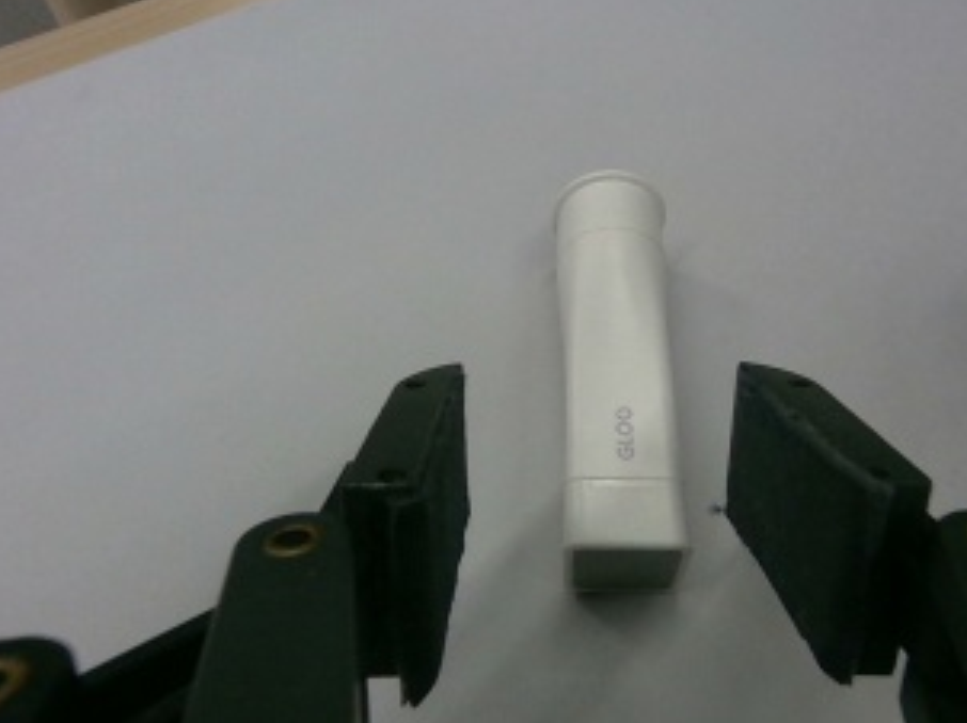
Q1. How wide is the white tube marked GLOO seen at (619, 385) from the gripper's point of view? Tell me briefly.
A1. 2.0 cm wide.

